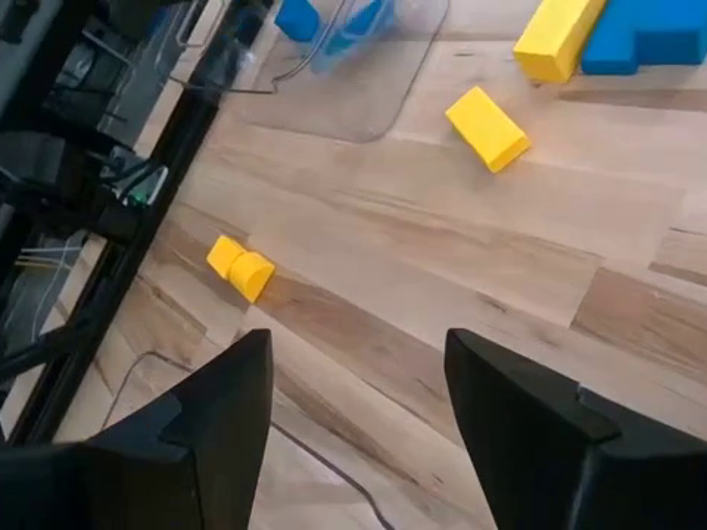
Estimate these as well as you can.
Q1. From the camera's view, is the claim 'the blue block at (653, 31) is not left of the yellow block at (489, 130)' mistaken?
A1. no

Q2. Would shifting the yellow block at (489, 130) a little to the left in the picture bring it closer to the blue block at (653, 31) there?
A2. no

